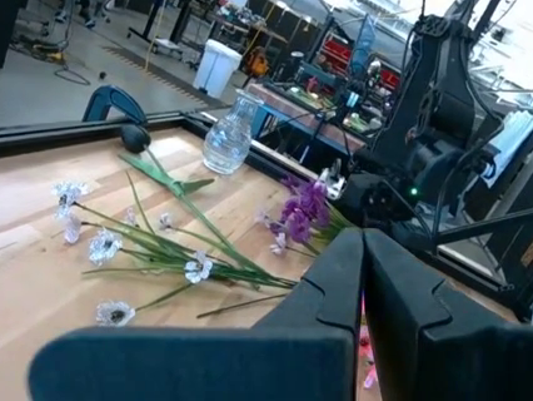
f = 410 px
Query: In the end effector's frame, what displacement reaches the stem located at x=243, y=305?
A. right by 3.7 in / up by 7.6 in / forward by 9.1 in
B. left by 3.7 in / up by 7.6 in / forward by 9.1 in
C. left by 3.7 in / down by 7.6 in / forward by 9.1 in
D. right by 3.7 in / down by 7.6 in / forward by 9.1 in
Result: C
